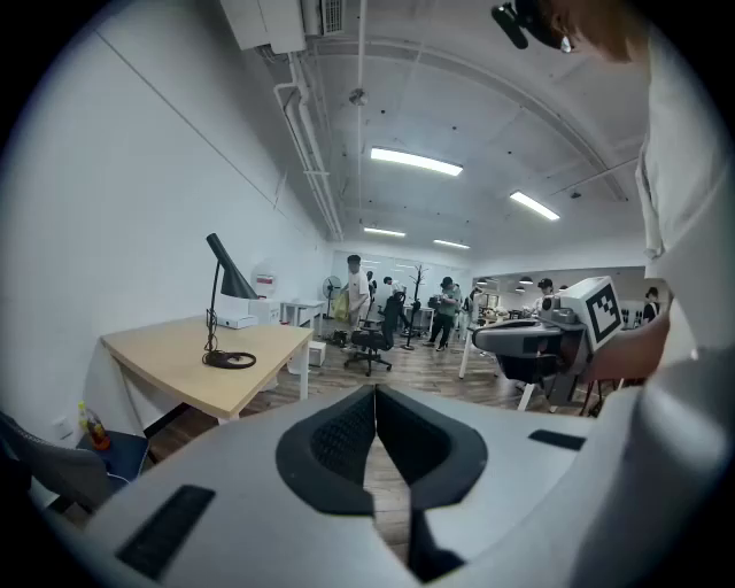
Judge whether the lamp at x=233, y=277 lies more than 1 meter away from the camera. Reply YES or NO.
NO
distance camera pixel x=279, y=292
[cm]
275.6 centimeters from the camera.
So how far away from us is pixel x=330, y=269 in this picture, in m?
Roughly 5.465 meters.
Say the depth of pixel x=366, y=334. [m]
Roughly 2.289 meters.
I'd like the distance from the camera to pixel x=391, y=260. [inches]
Approximately 212.3 inches.
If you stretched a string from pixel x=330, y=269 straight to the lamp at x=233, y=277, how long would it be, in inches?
Just about 197.7 inches.
